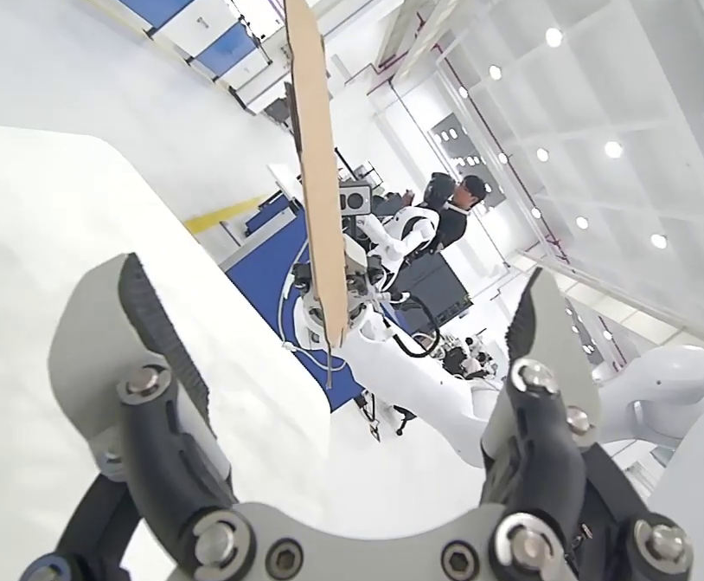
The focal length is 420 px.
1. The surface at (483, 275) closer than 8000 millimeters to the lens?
yes
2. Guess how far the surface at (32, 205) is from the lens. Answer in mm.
419 millimeters
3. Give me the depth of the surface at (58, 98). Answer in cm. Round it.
216 centimeters
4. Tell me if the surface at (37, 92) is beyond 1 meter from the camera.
yes
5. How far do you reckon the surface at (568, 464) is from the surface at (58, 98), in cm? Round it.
284 centimeters
